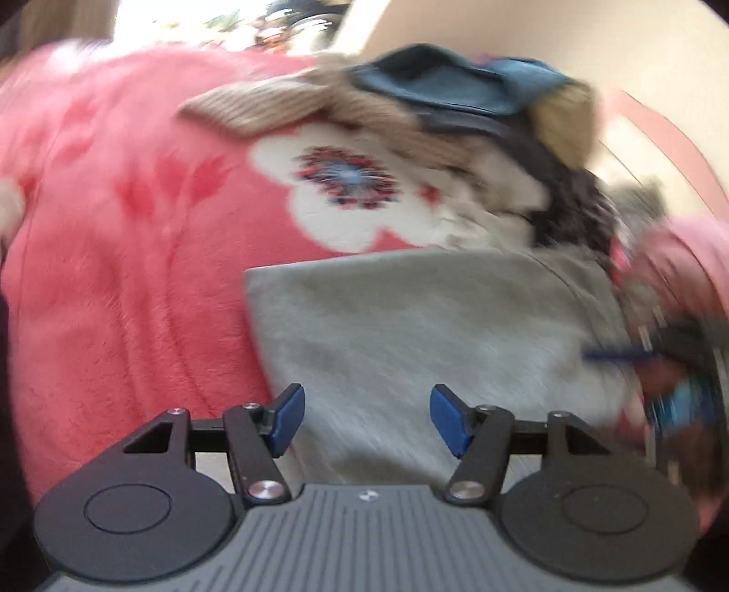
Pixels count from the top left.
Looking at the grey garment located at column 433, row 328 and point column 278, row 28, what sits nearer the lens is the grey garment located at column 433, row 328.
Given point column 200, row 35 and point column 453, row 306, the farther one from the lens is point column 200, row 35.
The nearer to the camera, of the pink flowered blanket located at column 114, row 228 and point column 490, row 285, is the pink flowered blanket located at column 114, row 228.
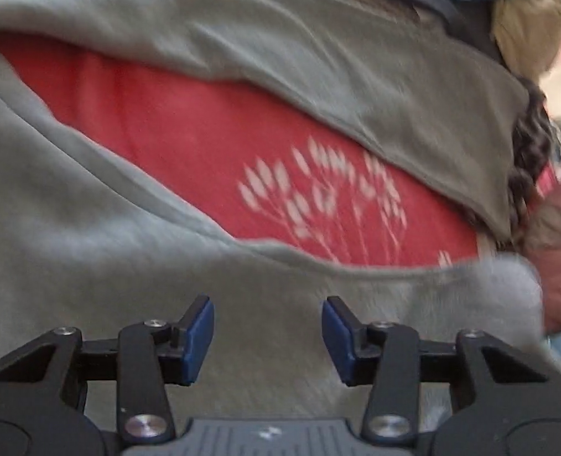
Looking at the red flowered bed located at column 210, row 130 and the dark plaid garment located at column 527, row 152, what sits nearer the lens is the red flowered bed.
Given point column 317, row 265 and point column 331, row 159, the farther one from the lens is point column 331, row 159.
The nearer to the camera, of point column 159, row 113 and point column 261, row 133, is point column 159, row 113.
